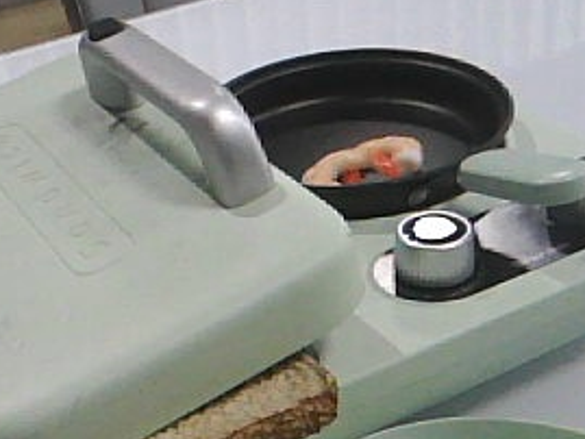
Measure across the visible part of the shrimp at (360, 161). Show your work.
Actual size ~ 5.8 cm
Endpoints: (308, 170), (419, 152)
Apparent size = sqrt((419 - 308)**2 + (170 - 152)**2) = 112 px
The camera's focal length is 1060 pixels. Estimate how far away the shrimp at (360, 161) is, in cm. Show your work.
Distance from the camera = focal length * actual size / apparent size = 1060 * 5.8 / 112 = 54.9 cm
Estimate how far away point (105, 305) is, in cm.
38.3
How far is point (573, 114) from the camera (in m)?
0.70
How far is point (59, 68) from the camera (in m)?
0.54
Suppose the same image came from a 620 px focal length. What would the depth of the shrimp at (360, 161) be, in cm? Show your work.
Distance from the camera = focal length * actual size / apparent size = 620 * 5.8 / 112 = 32.1 cm
